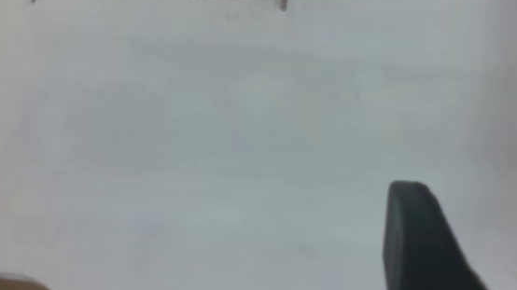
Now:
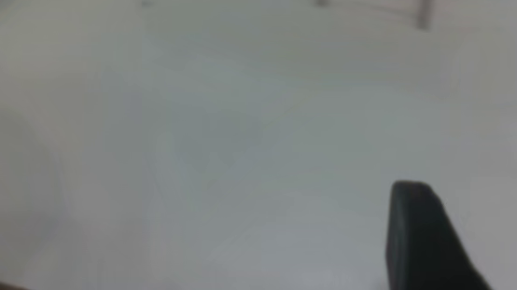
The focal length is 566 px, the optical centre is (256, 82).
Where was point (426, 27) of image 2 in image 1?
[286, 10]
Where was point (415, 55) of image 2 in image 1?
[280, 31]
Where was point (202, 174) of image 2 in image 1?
[93, 142]
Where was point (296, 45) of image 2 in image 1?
[177, 28]
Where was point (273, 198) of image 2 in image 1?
[163, 155]
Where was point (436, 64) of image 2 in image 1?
[297, 37]
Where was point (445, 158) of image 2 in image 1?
[310, 109]
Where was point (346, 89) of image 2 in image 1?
[223, 60]
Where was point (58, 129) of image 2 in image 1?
out of view
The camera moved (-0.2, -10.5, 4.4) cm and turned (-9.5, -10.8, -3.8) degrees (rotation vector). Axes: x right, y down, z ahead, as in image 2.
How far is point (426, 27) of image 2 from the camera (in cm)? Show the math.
Match in image 1: (286, 10)
Lens distortion: small
Corrected for the turn = (286, 10) rotated by (9.5, 10.8, 3.8) degrees = (407, -86)
Disparity in y = -86 - 27 = -113 px
Pixels from centre = -86 - 82 = -168 px
Depth = (focal length × move down - pixels from centre × move ahead) / disparity = (566 × (-10.5) - (-168) × 4.4) / (-113) = (-5943 - (-739.2)) / (-113) = -5203.8 / (-113) = 46.1 cm
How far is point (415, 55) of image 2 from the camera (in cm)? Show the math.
Match in image 1: (280, 31)
Lens distortion: small
Corrected for the turn = (280, 31) rotated by (9.5, 10.8, 3.8) degrees = (398, -63)
Disparity in y = -63 - 55 = -118 px
Pixels from centre = -63 - 82 = -145 px
Depth = (focal length × move down - pixels from centre × move ahead) / disparity = (566 × (-10.5) - (-145) × 4.4) / (-118) = (-5943 - (-638)) / (-118) = -5305 / (-118) = 45.0 cm
